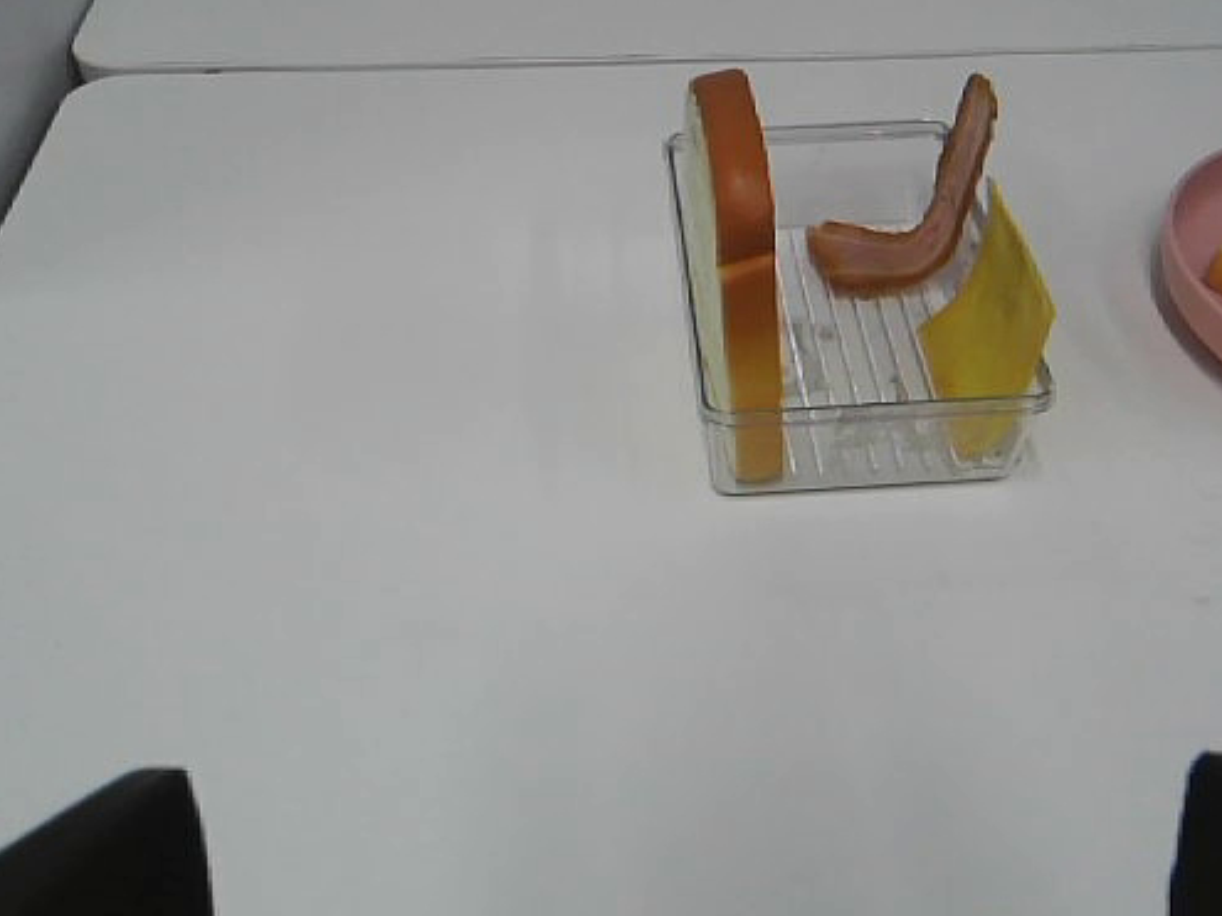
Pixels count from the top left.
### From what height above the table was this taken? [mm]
361 mm

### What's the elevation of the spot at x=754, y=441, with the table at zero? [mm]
30 mm

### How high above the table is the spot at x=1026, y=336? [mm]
53 mm

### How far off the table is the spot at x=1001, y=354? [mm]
37 mm

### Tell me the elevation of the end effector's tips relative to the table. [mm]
248 mm

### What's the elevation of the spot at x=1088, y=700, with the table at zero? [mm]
0 mm

